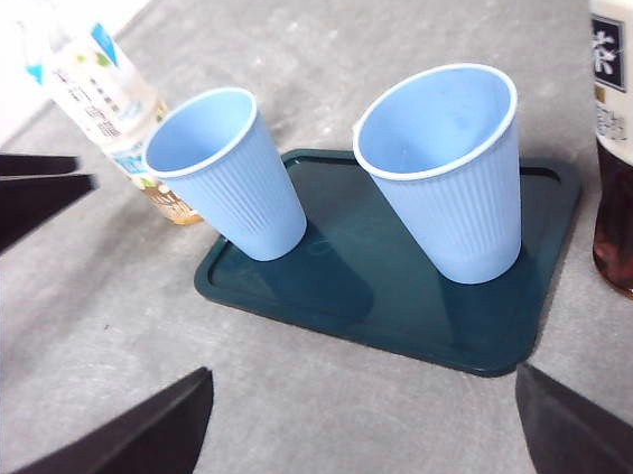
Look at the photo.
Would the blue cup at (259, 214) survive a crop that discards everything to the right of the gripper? yes
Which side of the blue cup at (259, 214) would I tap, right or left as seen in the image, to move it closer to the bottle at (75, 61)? right
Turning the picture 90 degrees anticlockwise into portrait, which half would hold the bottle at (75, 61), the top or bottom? bottom
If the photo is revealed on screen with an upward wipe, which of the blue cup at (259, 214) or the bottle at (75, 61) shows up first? the blue cup
